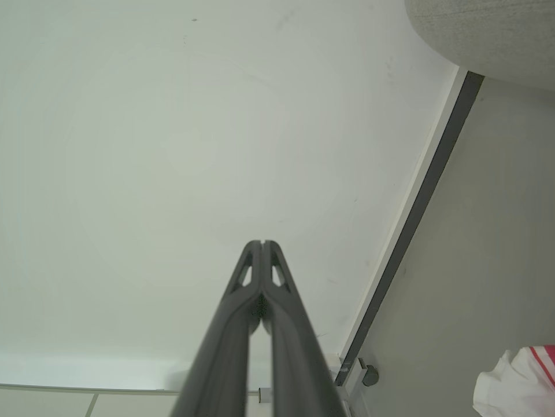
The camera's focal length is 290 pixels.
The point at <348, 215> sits 745mm from the camera.
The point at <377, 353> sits 909mm from the camera.
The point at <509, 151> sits 539mm from the camera.
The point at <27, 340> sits 872mm from the camera.
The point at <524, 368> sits 306mm from the camera.
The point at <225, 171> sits 656mm from the camera.
